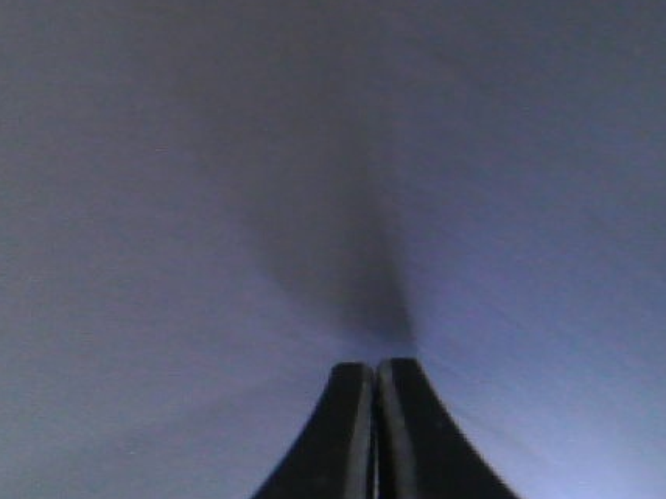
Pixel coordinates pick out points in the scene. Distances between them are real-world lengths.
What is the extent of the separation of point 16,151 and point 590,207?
0.081m

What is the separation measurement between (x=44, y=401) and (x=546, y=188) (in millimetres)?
83

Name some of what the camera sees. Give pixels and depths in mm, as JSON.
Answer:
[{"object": "grey door", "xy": [595, 115], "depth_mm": 103}]

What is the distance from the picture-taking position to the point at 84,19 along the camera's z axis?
0.101 meters

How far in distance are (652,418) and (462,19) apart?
0.226 feet

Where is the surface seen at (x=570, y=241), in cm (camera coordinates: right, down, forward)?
(3.5, -0.1, 11.0)

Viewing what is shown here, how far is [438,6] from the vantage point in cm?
9.9

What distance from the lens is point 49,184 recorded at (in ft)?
0.358

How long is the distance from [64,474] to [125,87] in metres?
0.064

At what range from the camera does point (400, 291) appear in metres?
0.115

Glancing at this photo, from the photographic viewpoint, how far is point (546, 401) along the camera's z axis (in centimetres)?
12.0

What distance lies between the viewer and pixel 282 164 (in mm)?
108

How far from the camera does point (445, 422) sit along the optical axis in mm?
95

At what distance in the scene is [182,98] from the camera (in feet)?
0.343

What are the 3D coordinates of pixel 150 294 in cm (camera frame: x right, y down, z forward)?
(-2.7, 0.7, 11.6)
